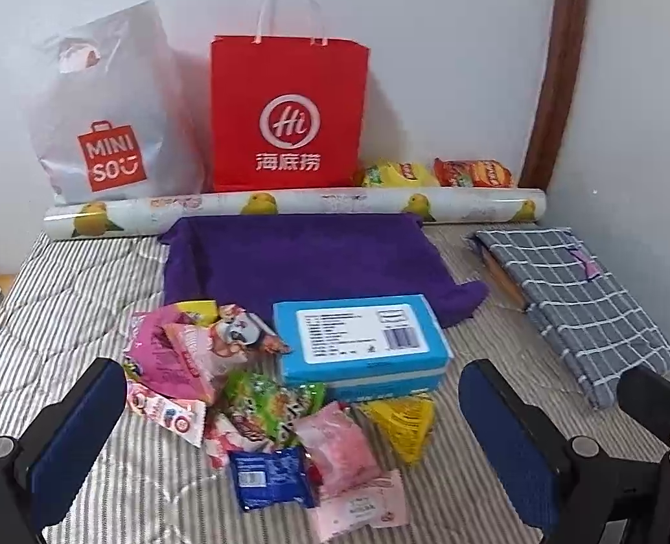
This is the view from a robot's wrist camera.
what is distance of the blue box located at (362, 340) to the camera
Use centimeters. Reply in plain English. That's 35.5 centimeters.
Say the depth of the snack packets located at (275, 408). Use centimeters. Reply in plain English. Close to 28.6 centimeters.
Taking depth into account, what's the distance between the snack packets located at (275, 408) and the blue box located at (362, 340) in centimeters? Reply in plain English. That's roughly 10.6 centimeters.
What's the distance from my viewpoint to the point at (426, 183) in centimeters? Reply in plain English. The point at (426, 183) sits about 70.6 centimeters away.
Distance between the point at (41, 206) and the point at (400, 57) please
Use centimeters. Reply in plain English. It's about 73.9 centimeters.
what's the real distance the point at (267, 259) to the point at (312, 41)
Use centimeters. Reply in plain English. 31.5 centimeters
